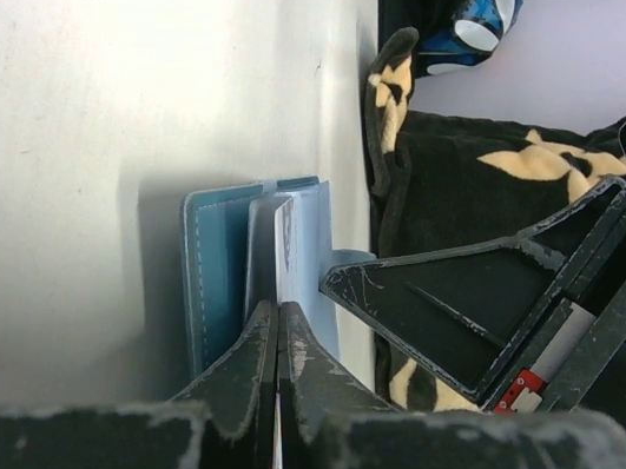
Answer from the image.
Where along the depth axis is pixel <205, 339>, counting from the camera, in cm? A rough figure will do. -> 13 cm
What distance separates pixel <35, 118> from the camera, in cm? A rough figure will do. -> 9 cm
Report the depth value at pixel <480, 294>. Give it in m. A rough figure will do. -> 0.20 m
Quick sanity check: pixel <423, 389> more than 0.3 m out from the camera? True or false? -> true
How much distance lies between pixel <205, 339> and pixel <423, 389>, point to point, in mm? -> 326 mm
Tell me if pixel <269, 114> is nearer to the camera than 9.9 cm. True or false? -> false
